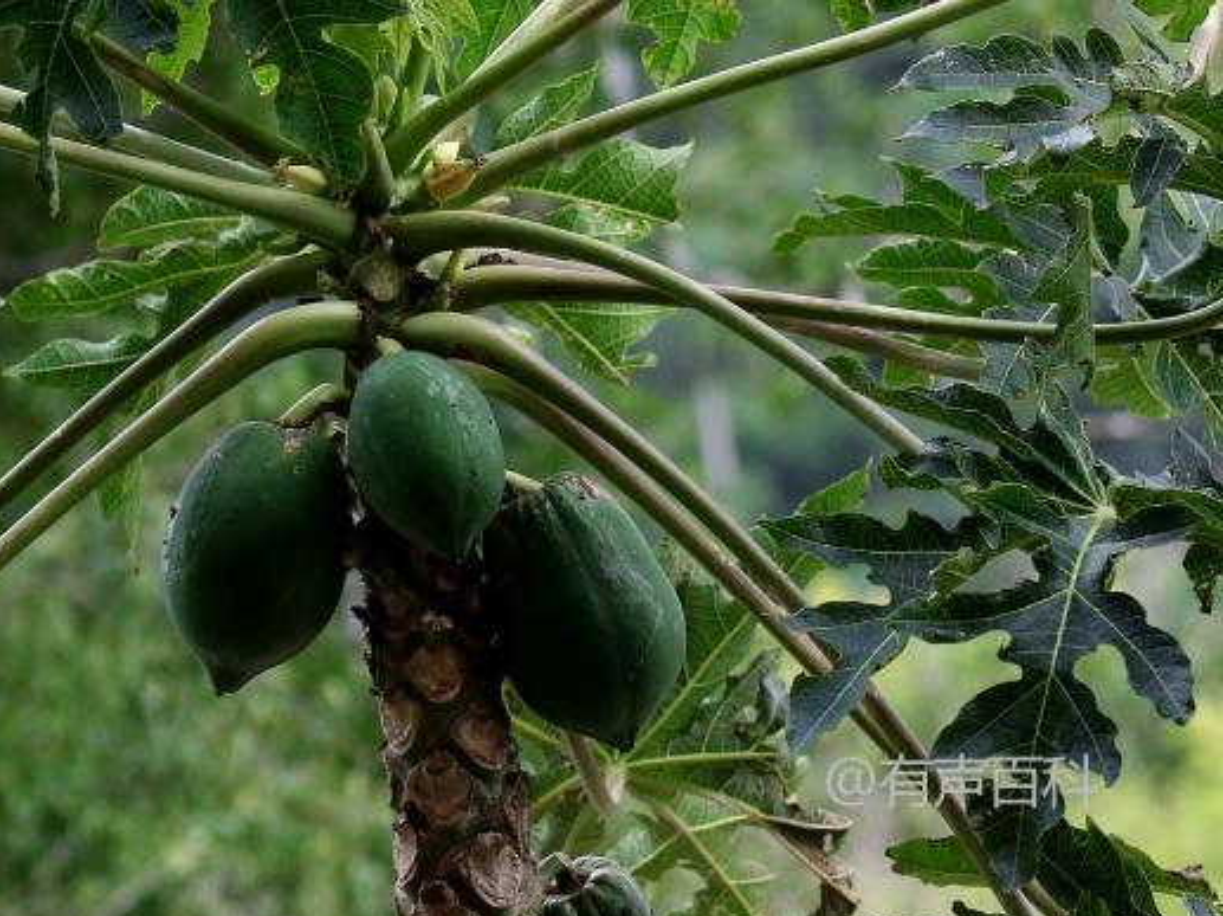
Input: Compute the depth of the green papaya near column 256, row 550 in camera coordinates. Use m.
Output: The green papaya near column 256, row 550 sits about 2.213 metres away.
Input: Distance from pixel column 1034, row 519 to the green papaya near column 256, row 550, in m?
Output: Somewhere around 0.514 metres.
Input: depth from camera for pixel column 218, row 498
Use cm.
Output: I'd estimate 223.7 centimetres.
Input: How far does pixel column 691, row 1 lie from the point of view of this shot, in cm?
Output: It's 256.9 centimetres away.
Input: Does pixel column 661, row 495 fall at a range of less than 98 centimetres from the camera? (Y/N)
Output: N
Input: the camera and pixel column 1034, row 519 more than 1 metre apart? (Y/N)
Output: Y
